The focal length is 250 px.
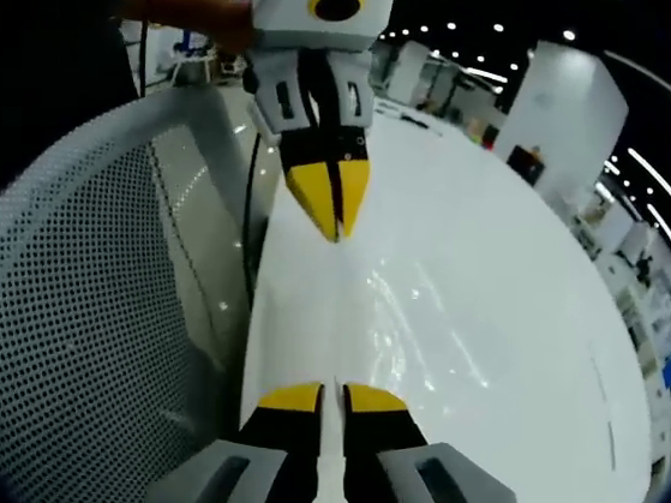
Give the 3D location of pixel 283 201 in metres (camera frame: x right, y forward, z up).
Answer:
(-0.074, 0.356, 0.073)

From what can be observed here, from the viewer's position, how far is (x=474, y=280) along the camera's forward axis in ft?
1.04

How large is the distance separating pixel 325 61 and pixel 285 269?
0.20 m

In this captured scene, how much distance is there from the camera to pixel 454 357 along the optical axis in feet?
0.71

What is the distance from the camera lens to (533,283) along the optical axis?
0.35 m

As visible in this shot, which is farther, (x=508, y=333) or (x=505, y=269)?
(x=505, y=269)

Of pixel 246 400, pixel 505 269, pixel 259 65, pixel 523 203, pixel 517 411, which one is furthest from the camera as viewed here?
pixel 523 203

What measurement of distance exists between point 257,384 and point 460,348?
0.647ft

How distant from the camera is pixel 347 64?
0.14 meters

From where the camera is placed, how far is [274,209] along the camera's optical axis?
0.34 m

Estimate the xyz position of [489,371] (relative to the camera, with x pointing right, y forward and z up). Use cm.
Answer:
(16.1, 20.9, -12.3)

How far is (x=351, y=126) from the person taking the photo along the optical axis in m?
0.15

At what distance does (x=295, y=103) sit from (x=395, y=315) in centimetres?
20.6

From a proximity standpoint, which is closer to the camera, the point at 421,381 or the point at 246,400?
the point at 246,400

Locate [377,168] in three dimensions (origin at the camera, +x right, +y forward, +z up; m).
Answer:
(0.093, 0.539, 0.184)

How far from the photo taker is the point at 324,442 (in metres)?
0.14

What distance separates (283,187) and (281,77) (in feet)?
0.86

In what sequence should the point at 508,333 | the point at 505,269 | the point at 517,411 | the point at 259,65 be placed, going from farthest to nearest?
the point at 505,269
the point at 508,333
the point at 517,411
the point at 259,65

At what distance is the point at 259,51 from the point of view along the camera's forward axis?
0.12 meters

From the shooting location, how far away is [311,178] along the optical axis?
14.4cm

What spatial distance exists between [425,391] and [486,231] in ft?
1.26

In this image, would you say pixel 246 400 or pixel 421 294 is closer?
pixel 246 400

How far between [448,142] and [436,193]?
847mm
